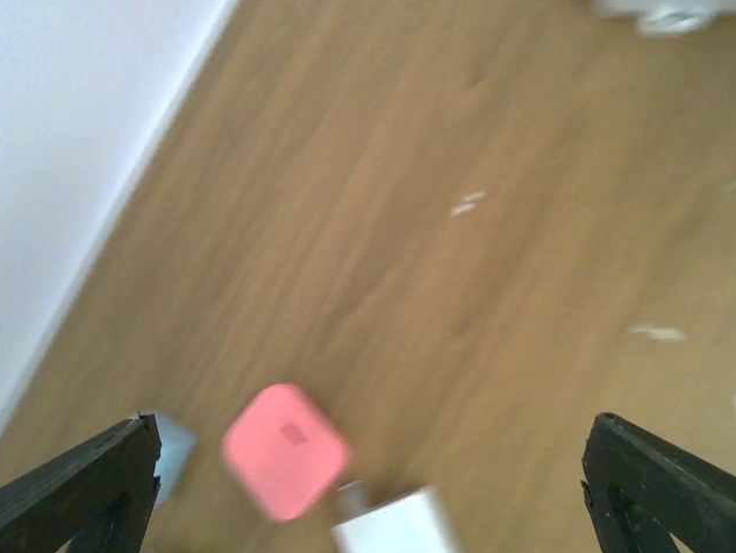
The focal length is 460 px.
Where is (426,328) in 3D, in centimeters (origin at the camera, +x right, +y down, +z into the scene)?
(3.4, 3.0, 26.5)

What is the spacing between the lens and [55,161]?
33.1 cm

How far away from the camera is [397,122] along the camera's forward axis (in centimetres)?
30.6

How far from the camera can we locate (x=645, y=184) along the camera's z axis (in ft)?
0.798

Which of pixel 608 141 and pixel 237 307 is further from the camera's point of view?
pixel 237 307

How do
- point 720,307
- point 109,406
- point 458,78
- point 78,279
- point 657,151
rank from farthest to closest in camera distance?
point 78,279, point 109,406, point 458,78, point 657,151, point 720,307

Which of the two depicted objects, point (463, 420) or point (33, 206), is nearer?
point (463, 420)

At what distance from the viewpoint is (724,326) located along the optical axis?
0.708 ft

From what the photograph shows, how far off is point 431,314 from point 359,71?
0.605 ft

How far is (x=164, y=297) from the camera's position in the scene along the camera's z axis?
13.25 inches

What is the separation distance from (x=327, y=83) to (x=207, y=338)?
0.202m

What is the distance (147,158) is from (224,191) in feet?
0.301

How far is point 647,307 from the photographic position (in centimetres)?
22.9

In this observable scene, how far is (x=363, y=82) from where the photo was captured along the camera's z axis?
0.323m

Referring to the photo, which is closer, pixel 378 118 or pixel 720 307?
pixel 720 307

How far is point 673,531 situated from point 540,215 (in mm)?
210

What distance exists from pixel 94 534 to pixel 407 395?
0.194m

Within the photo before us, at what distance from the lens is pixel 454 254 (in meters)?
0.270

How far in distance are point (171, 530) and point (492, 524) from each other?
202mm

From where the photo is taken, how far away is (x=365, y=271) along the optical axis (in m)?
0.286

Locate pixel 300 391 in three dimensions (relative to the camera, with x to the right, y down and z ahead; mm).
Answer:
(-42, 71, 281)

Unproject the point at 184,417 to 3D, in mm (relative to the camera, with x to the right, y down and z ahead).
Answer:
(-124, 95, 305)

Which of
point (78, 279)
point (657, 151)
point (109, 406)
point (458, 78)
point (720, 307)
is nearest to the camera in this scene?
point (720, 307)
